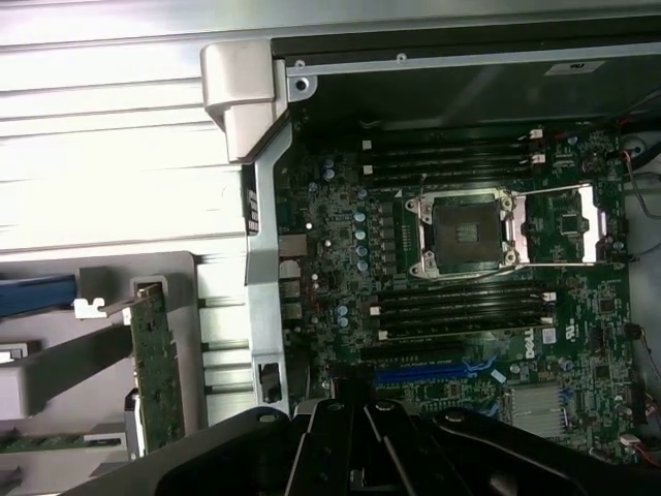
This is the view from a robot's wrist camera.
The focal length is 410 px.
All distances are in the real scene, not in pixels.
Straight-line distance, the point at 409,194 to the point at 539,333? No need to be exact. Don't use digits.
seventeen centimetres
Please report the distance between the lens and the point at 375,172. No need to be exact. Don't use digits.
thirty-four centimetres
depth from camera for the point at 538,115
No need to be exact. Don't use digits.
thirty-three centimetres
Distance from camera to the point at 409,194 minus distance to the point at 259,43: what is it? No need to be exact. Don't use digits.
fifteen centimetres
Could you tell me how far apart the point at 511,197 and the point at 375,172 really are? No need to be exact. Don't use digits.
twelve centimetres
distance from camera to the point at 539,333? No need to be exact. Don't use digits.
thirty-five centimetres
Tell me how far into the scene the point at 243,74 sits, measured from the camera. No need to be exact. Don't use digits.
twenty centimetres
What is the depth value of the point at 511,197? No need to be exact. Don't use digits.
thirty-four centimetres
